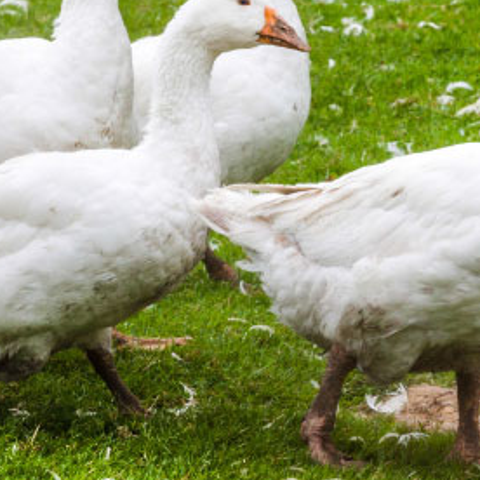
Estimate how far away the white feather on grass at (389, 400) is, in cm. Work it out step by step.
Edges: (365, 406), (407, 393)
Actual size ~ 22.6 cm
Apparent size = sqrt((407 - 365)**2 + (406 - 393)**2) = 44 px
Focal length ~ 2770 px
Depth = focal length * actual size / apparent size = 2770 * 22.6 / 44 = 1422.8 cm
